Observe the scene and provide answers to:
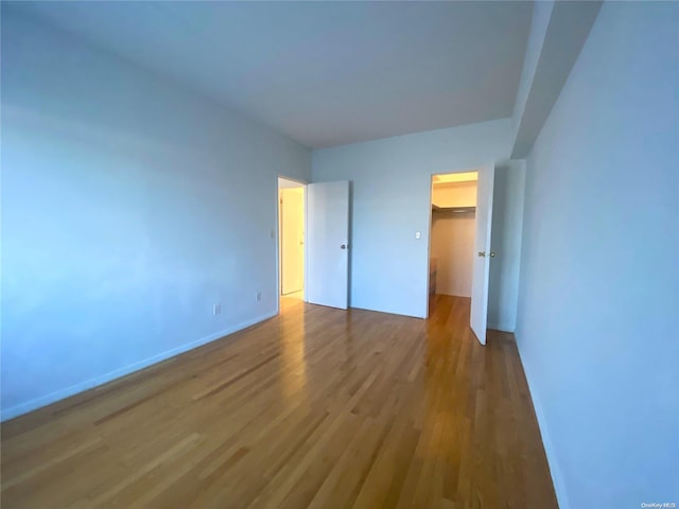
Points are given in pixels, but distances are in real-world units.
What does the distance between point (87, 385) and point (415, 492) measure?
2474mm

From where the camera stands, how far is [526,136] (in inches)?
99.9

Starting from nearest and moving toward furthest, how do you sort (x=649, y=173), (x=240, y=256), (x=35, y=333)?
(x=649, y=173) < (x=35, y=333) < (x=240, y=256)

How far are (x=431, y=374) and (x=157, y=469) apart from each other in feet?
6.59

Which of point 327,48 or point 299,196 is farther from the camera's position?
point 299,196

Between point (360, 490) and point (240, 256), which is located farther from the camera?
point (240, 256)

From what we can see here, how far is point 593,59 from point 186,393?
311cm

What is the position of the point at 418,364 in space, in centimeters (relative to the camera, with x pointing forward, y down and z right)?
(259, 104, 75)

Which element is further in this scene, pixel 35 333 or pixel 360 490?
pixel 35 333

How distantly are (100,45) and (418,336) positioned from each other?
392 centimetres

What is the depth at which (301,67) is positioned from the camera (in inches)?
88.5

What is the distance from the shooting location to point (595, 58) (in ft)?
3.81

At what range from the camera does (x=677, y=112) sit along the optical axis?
0.64m

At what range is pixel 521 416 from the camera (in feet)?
6.11

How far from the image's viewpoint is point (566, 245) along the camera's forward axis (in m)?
1.49

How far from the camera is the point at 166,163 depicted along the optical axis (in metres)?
2.54

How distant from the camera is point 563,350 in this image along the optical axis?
1.43 metres

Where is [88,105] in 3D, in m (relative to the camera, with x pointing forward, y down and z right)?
(2.03, -1.10, -1.86)

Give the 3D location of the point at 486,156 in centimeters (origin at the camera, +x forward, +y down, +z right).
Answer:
(341, -122, 183)

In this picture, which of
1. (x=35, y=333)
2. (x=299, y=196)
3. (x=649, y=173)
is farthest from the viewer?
(x=299, y=196)

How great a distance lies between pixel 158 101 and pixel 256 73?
929mm

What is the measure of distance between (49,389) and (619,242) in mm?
3326

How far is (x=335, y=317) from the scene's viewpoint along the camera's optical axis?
396 centimetres
